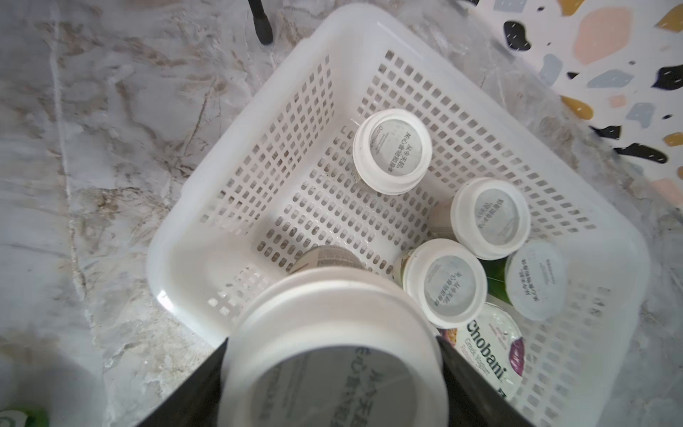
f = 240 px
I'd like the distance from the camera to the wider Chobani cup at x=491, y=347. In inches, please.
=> ~9.0 inches.
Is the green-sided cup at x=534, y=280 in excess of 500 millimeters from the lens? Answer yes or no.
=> No.
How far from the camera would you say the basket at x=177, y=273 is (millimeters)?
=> ~158 millimeters.
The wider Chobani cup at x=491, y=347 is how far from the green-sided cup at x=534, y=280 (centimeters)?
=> ~7.3 centimeters.
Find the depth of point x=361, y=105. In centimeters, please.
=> ~26.8 centimeters.
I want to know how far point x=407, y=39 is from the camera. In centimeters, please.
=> ~19.8 centimeters.
